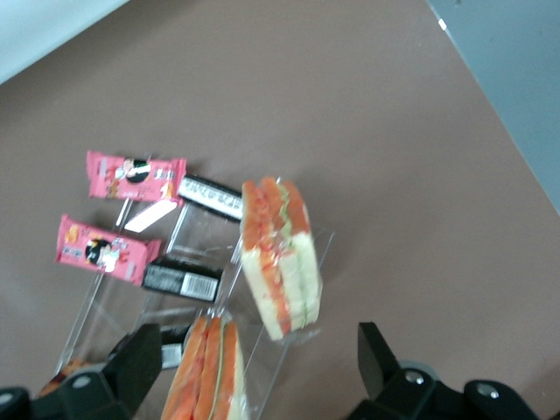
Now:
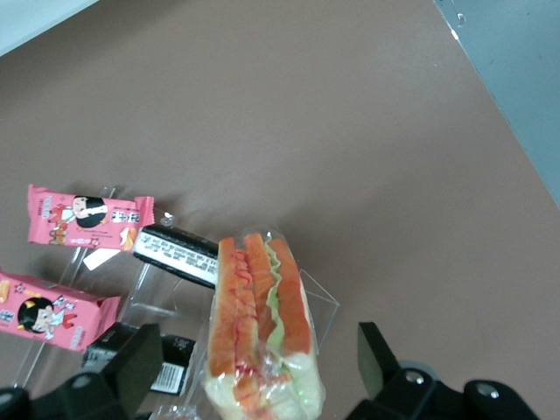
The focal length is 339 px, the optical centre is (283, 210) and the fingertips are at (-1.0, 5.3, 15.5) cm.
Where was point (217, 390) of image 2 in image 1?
[250, 259]
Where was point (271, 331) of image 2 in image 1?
[282, 226]
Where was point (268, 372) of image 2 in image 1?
[281, 248]
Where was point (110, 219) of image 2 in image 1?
[152, 177]
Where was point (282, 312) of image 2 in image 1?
[290, 217]
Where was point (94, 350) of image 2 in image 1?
[151, 268]
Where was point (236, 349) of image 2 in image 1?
[260, 237]
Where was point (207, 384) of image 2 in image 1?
[243, 257]
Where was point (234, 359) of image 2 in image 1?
[259, 240]
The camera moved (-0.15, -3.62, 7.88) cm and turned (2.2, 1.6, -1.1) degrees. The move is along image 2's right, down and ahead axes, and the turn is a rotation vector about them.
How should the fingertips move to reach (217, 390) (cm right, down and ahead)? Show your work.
Same point in image 1: (250, 259)
Lens distortion: small
Without the rotation = (250, 259) rotated by (-2.2, -1.6, 1.1) degrees = (239, 272)
Disparity in y = 272 − 390 = -118 px
Pixels from centre = 272 − 210 = 62 px
Depth = (focal length × move down − pixels from centre × move ahead) / disparity = (339 × (-3.62) − 62 × 7.88) / (-118) = (-1227.18 − 488.56) / (-118) = -1715.74 / (-118) = 14.5 cm
Right of the camera ≈ -2.9 cm
Down from the camera ≈ 7.8 cm
Offset = (right, down, depth) − fingertips = (-2.9, 7.8, 14.5) − (-1.0, 5.3, 15.5) = (-1.9, 2.5, -1.0) cm
If I closed now, would that point be between the fingertips? no
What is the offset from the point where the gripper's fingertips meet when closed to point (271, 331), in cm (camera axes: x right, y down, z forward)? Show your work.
Same point in image 1: (282, 226)
Lens distortion: small
Without the rotation = (282, 226) rotated by (-2.2, -1.6, 1.1) degrees = (272, 239)
Disparity in y = 239 − 331 = -92 px
Pixels from centre = 239 − 210 = 29 px
Depth = (focal length × move down − pixels from centre × move ahead) / disparity = (339 × (-3.62) − 29 × 7.88) / (-92) = (-1227.18 − 228.52) / (-92) = -1455.7 / (-92) = 15.8 cm
Right of the camera = (x − centre x) × depth / focal length = (271 − 283) × 15.8 / 339 = -0.6 cm
Down from the camera = (y − centre y) × depth / focal length = (331 − 210) × 15.8 / 339 = 5.6 cm
Offset = (right, down, depth) − fingertips = (-0.6, 5.6, 15.8) − (-1.0, 5.3, 15.5) = (0.4, 0.3, 0.3) cm
If I closed now, would that point be between the fingertips? yes
